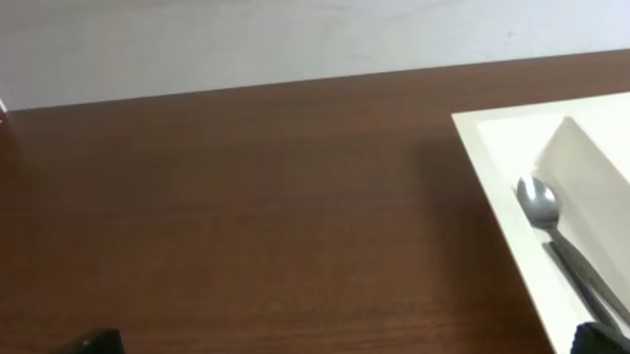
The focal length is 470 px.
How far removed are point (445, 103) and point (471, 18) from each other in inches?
5.12

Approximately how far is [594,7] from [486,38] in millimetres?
129

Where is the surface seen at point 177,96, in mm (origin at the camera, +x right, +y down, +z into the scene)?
(-186, -110, 657)

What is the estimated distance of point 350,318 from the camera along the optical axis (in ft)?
0.98

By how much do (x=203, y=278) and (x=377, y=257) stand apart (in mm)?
130

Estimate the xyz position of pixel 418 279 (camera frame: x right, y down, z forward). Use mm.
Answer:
(71, 70, 314)

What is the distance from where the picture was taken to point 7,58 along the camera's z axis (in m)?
0.66

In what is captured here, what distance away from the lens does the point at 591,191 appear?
12.69 inches

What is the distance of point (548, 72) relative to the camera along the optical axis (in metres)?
0.54

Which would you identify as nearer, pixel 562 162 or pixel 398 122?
pixel 562 162

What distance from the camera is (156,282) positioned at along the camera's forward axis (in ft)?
1.17

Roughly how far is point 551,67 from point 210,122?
41.5cm

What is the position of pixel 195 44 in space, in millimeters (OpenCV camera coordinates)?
(-152, -171, 621)

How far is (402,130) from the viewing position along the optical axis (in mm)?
481

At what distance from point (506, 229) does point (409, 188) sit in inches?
5.25

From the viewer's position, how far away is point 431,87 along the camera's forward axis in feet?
1.81

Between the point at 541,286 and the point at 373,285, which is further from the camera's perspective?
the point at 373,285

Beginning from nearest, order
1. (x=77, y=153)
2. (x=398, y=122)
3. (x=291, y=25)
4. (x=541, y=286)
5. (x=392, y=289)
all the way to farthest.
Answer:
(x=541, y=286) < (x=392, y=289) < (x=398, y=122) < (x=77, y=153) < (x=291, y=25)

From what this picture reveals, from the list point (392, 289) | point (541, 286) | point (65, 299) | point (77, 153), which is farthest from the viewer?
point (77, 153)

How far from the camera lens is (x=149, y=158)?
518mm

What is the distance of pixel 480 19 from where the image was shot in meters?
0.56

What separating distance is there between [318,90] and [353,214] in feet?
0.84

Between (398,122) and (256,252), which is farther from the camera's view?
(398,122)
